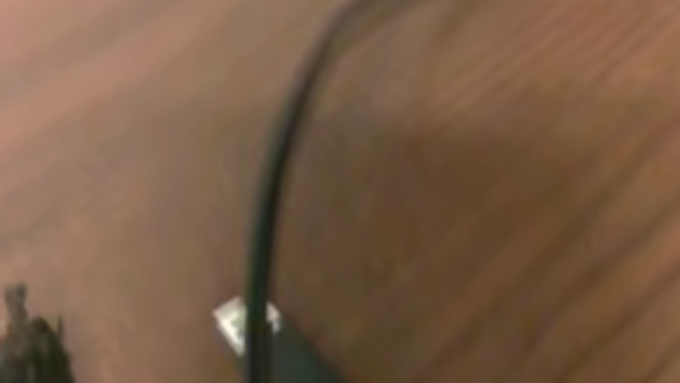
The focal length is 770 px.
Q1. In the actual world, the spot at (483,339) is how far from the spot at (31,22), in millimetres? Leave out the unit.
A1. 180

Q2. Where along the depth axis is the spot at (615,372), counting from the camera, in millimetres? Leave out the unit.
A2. 170

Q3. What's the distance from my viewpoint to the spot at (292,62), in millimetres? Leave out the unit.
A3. 228

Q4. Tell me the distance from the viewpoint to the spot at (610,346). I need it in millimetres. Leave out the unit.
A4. 172

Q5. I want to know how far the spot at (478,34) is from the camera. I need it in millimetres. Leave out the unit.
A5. 218

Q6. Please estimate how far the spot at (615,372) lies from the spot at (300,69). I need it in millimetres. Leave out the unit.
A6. 120

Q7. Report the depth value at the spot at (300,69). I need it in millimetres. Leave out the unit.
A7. 226

